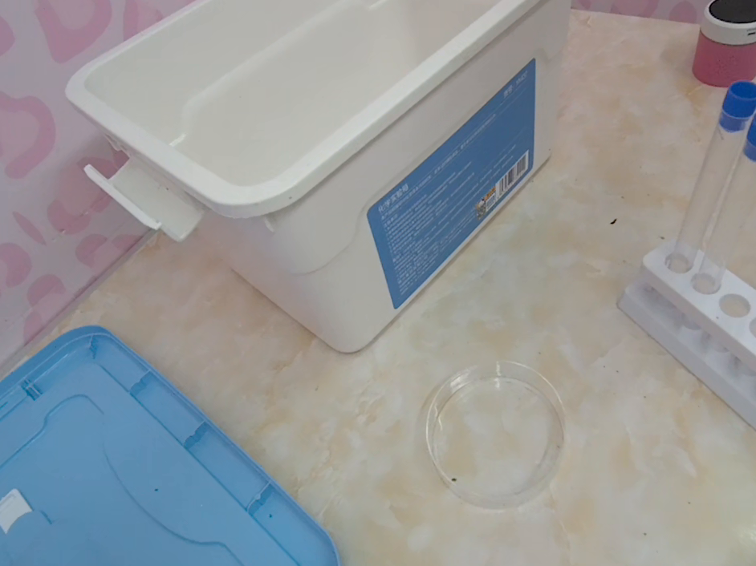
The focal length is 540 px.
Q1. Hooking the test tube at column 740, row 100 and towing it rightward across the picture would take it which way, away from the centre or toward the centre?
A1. away from the centre

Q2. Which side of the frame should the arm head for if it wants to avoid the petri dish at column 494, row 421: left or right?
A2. left

